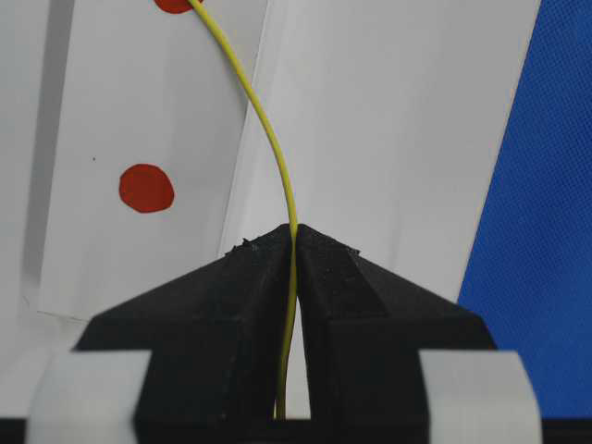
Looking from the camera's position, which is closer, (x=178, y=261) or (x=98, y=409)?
(x=98, y=409)

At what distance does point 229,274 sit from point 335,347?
0.035 meters

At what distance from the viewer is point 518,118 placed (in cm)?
20.9

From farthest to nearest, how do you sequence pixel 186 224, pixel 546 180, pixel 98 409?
pixel 546 180 → pixel 186 224 → pixel 98 409

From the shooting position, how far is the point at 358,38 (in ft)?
0.659

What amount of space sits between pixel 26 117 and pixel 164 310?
140mm

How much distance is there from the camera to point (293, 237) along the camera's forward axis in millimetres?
156

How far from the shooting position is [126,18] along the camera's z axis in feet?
0.543

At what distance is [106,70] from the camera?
16.8cm

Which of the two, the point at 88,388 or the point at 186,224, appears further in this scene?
the point at 186,224

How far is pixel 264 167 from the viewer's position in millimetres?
206

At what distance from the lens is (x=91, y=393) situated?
2.50 inches

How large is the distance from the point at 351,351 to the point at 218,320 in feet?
0.057

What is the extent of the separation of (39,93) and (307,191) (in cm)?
9.5

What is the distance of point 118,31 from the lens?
0.545ft

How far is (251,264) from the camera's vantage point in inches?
4.42

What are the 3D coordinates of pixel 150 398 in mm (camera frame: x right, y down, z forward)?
(-14, 19, 63)

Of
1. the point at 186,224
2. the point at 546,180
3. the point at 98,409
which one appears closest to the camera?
the point at 98,409

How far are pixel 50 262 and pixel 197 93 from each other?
70 mm

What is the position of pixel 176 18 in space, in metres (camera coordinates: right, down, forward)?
(-0.031, -0.056, 0.166)

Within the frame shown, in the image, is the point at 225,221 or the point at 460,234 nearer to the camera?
the point at 225,221

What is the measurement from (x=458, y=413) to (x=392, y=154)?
0.155 meters

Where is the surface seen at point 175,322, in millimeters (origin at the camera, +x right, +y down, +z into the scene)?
(-14, 13, 74)
